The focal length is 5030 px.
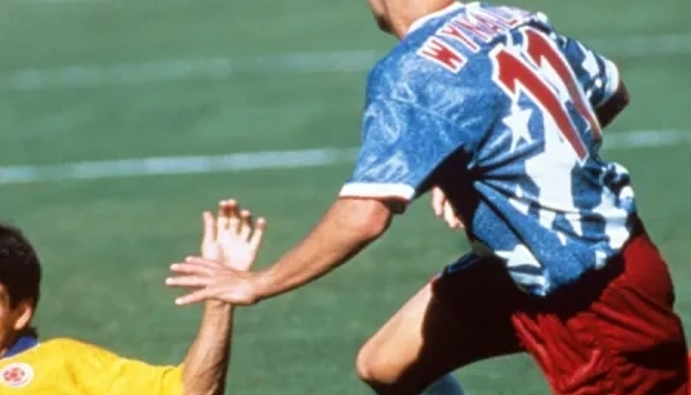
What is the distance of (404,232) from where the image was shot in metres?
25.0

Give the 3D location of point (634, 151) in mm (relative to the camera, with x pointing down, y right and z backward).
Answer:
(-262, 1648, -28634)

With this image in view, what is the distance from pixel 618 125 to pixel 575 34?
26.7 feet

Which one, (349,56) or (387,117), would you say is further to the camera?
(349,56)

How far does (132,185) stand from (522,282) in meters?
15.8

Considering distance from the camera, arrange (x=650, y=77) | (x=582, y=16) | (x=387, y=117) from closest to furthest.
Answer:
1. (x=387, y=117)
2. (x=650, y=77)
3. (x=582, y=16)

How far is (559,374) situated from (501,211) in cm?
49

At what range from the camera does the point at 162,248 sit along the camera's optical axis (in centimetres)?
2478

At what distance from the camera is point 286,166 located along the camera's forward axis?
28.9m

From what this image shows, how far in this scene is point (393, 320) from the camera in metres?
14.1

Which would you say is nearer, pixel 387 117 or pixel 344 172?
pixel 387 117

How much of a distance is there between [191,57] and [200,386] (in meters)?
25.6

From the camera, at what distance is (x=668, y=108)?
31667 mm

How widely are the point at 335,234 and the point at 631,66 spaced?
23.4 m

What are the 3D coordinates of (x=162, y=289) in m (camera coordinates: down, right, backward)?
(0.42, -0.84, -22.96)

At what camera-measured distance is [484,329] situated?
1365 centimetres

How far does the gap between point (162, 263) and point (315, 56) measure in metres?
13.8

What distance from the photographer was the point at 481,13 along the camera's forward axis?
12682 mm

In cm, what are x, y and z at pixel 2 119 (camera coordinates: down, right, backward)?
(-52, -229, -3362)

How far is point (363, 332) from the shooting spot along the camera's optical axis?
20765mm

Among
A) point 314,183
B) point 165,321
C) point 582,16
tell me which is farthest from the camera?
point 582,16

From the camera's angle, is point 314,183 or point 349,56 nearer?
point 314,183

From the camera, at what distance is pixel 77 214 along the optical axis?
2679cm
